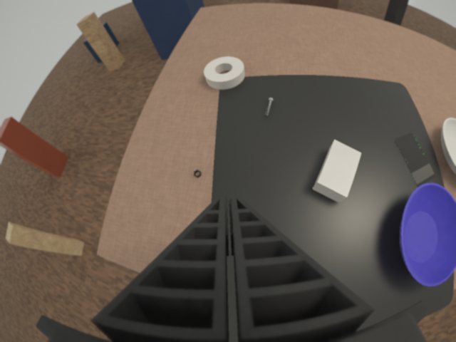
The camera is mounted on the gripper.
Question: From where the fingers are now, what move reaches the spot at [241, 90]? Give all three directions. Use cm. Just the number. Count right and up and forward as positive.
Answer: 2.8, 6.2, 25.8

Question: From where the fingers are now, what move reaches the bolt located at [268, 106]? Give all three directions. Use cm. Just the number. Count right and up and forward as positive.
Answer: 6.7, 3.9, 21.6

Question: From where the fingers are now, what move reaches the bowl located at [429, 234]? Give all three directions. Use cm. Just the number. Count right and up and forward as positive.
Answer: 28.7, -9.2, 3.2

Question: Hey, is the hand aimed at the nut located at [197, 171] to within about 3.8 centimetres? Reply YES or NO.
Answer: NO

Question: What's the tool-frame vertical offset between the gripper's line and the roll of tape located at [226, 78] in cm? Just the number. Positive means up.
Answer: 8.2

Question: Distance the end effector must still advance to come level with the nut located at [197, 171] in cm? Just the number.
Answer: 16.4

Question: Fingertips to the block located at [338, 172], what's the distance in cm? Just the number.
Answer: 17.2

